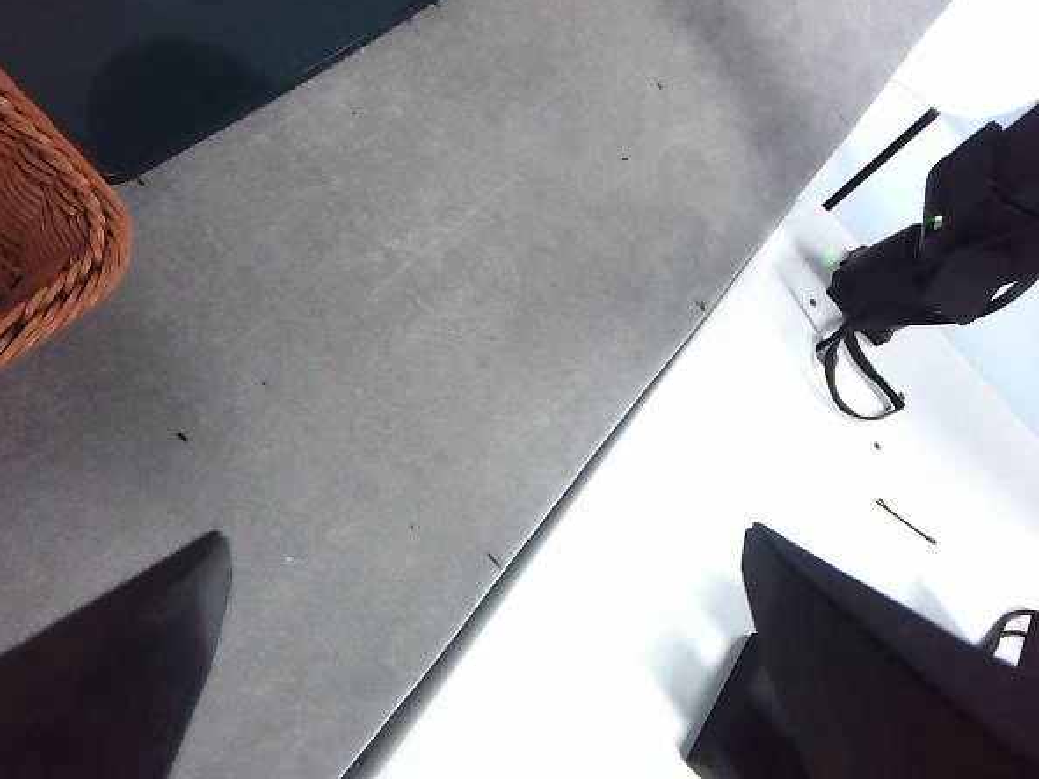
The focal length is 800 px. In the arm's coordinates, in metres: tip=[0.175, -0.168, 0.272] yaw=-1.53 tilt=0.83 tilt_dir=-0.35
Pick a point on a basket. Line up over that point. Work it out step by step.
Basket: pixel (21, 229)
Where the gripper would land: (270, 642)
Offset right in the image ≈ -0.117 m
Offset up in the image ≈ 0.153 m
Image right, in the arm's axes = (cos(yaw), sin(yaw)) = (cos(-1.53), sin(-1.53)) = (0.041, -0.999)
Image up, in the arm's axes = (-sin(yaw), cos(yaw)) = (0.999, 0.041)
Move = offset right * image right + offset up * image up = -0.117 * (0.041, -0.999) + 0.153 * (0.999, 0.041) = (0.148, 0.123) m
Target = tip + move = (0.175, -0.168) + (0.148, 0.123) = (0.323, -0.045) m
Distance to move = sqrt(0.148^2 + 0.123^2) = 0.192 m
Lined up before moving (within 0.02 m)? 0.192 >= 0.02, so no
